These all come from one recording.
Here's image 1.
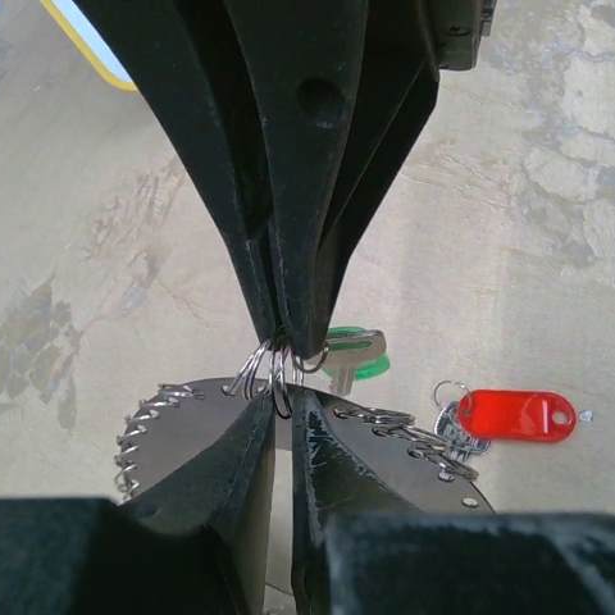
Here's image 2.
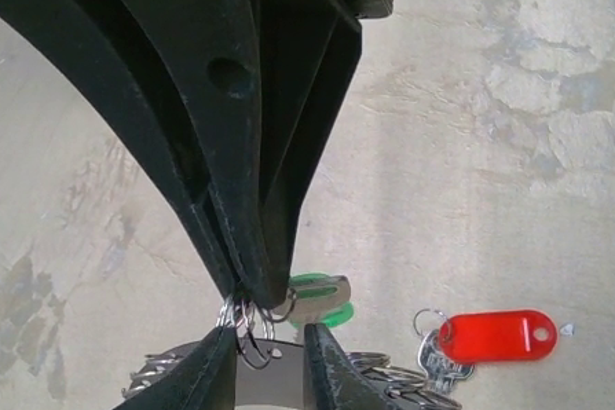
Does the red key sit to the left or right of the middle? right
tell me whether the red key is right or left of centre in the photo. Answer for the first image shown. right
